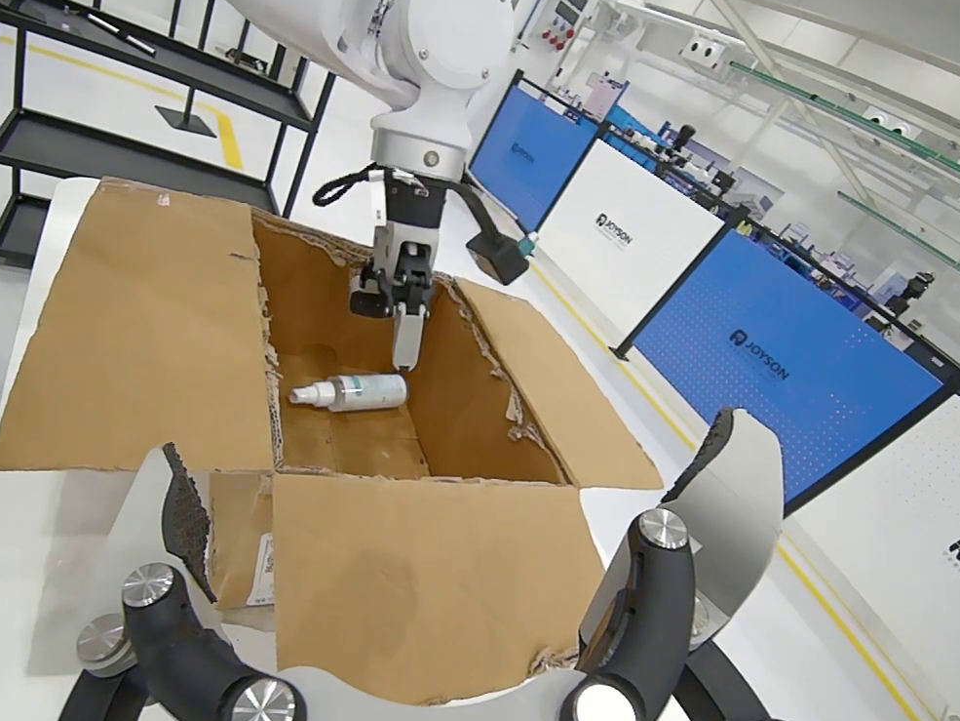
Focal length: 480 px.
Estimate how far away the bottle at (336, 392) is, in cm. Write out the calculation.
Actual size ≈ 12.8 cm
Edges: (289, 394), (406, 391)
Size in the image = √((406 − 289)² + (394 − 391)²) = 117 px
Distance = focal length × actual size ÷ size in the image = 480 × 12.8 ÷ 117 = 52.5 cm
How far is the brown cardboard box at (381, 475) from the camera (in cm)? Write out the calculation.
Actual size ≈ 36.0 cm
Edges: (29, 346), (596, 554)
Size in the image = √((596 − 29)² + (554 − 346)²) = 604 px
Distance = focal length × actual size ÷ size in the image = 480 × 36.0 ÷ 604 = 28.6 cm
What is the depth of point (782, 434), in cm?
257.1
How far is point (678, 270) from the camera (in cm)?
312.3
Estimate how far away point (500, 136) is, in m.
4.46
